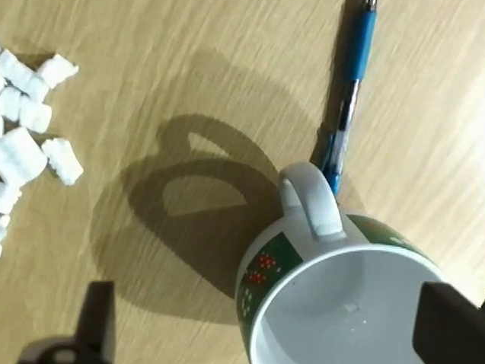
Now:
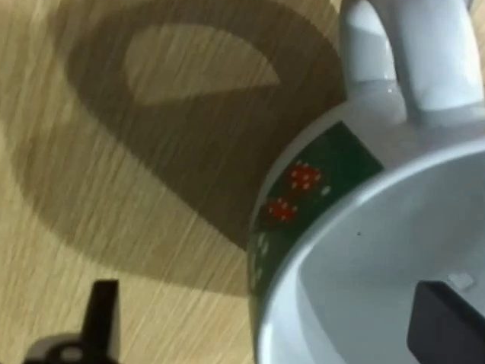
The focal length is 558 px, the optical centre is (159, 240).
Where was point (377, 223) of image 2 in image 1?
[303, 277]
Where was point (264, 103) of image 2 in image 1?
[238, 215]
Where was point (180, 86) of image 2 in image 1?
[192, 207]
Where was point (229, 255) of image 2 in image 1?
[219, 300]
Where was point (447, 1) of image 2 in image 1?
[324, 189]
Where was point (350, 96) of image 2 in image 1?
[285, 214]
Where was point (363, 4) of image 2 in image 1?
[289, 179]
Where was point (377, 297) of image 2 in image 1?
[306, 320]
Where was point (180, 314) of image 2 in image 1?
[189, 337]
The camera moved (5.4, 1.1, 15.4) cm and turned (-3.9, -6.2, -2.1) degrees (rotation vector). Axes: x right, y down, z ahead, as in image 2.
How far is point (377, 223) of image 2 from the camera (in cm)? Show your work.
Same point in image 1: (303, 277)
Lens distortion: small
Corrected for the turn = (303, 277) rotated by (3.9, 6.2, 2.1) degrees = (368, 246)
Parallax in y = 246 - 223 = 23 px
Pixels from centre = 246 - 240 = 6 px
Depth = (focal length * move down - pixels from centre * move ahead) / parallax = (558 * 1.1 - 6 * 15.4) / 23 = (613.8 - 92.4) / 23 = 521.4 / 23 = 22.7 cm
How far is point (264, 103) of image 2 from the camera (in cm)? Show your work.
Same point in image 1: (238, 215)
Lens distortion: small
Corrected for the turn = (238, 215) rotated by (3.9, 6.2, 2.1) degrees = (303, 180)
Parallax in y = 180 - 103 = 77 px
Pixels from centre = 180 - 240 = -60 px
Depth = (focal length * move down - pixels from centre * move ahead) / parallax = (558 * 1.1 - (-60) * 15.4) / 77 = (613.8 - (-924)) / 77 = 1537.8 / 77 = 20.0 cm
